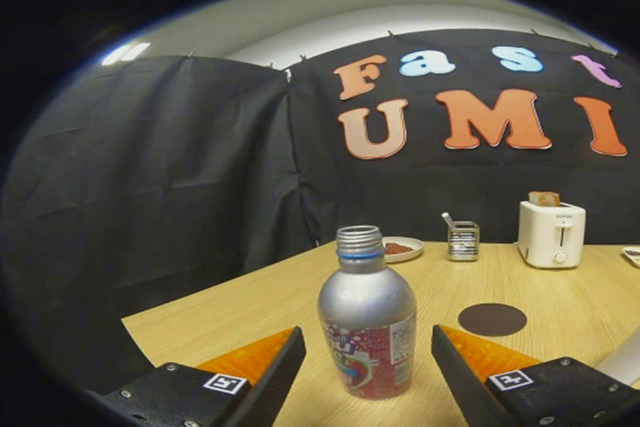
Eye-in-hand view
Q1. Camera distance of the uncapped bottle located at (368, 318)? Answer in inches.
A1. 6.2

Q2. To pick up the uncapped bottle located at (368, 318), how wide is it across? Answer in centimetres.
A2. 6.8

